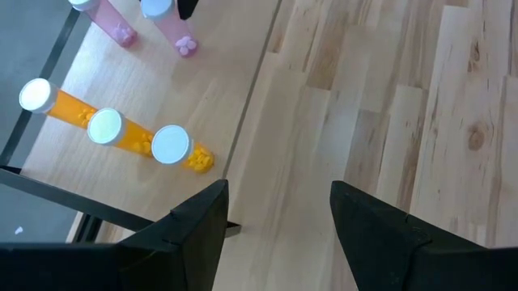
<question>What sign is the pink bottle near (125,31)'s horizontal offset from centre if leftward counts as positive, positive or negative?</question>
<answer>positive</answer>
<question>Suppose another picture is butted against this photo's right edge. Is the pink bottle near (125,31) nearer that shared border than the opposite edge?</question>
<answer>no</answer>
